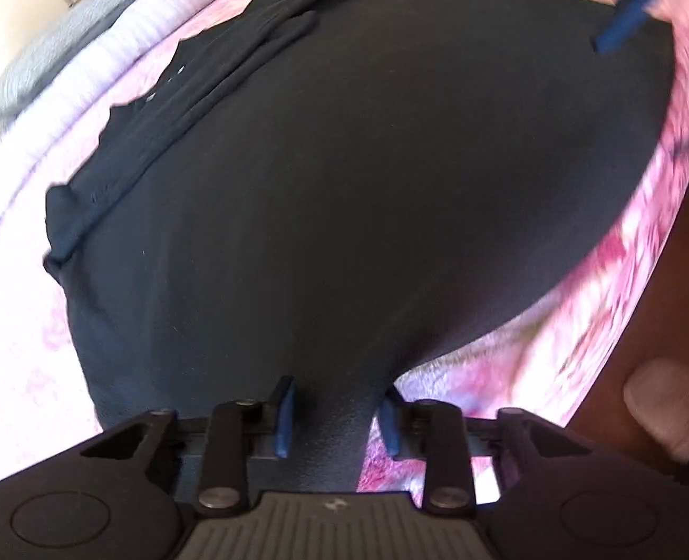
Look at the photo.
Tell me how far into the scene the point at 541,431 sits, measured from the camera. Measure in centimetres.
8.2 centimeters
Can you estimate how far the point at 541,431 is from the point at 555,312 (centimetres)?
9.3 centimeters
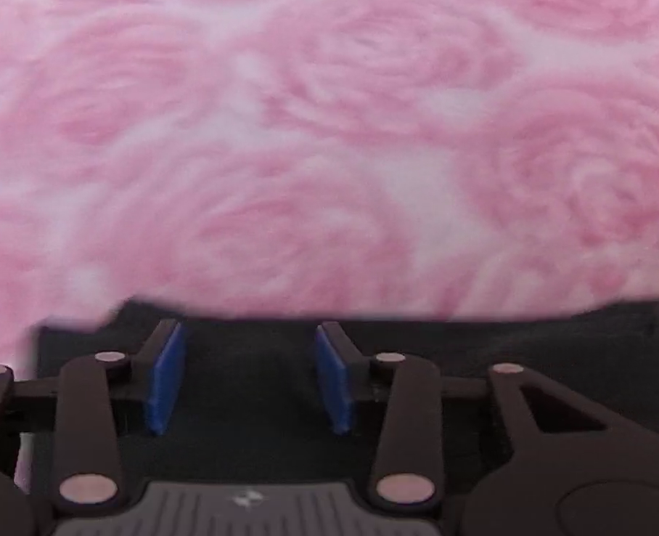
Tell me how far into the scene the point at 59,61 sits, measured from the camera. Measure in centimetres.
25.7 centimeters
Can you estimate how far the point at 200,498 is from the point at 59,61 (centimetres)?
27.4 centimeters
